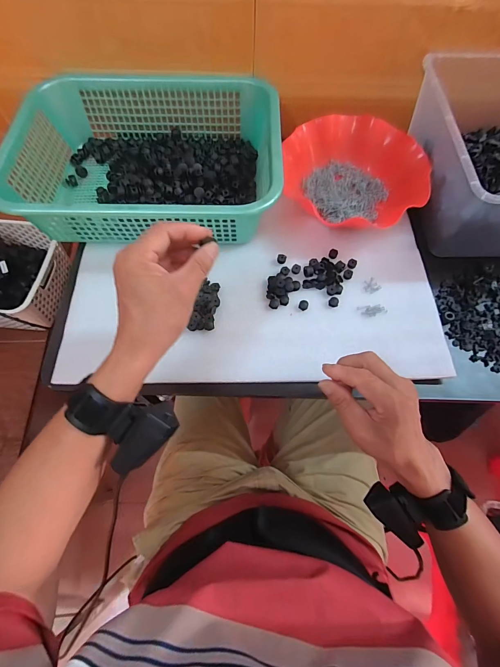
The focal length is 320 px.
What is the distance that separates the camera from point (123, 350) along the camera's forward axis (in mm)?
277

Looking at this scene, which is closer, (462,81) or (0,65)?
(0,65)

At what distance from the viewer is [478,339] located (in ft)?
1.49

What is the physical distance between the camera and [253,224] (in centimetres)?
47.0

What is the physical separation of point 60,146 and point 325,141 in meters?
0.45

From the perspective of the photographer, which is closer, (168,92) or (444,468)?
(444,468)

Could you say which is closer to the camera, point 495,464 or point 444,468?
point 444,468

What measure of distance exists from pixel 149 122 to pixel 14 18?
22.9cm

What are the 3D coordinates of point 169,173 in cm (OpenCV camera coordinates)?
(-13.0, -25.8, 51.7)

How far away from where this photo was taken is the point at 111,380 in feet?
0.90

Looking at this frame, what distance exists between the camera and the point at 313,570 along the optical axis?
11.90 inches

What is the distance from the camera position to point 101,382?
27.5cm

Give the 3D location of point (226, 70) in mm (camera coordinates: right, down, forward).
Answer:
(-38, -426, 520)

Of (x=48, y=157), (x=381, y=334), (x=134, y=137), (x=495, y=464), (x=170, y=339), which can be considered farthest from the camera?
(x=495, y=464)

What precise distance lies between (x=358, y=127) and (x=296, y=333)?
0.36 meters

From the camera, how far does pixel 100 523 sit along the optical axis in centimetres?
96.5

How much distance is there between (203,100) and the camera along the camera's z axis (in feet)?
1.78

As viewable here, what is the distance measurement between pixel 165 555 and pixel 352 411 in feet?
1.13

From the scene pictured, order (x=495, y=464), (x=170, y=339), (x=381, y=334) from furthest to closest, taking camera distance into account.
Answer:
(x=495, y=464) > (x=381, y=334) > (x=170, y=339)

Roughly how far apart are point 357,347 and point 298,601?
0.28 metres

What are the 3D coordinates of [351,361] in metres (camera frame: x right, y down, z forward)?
(0.105, 0.029, 0.331)

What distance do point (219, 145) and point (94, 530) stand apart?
1079 millimetres

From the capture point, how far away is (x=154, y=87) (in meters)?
0.53
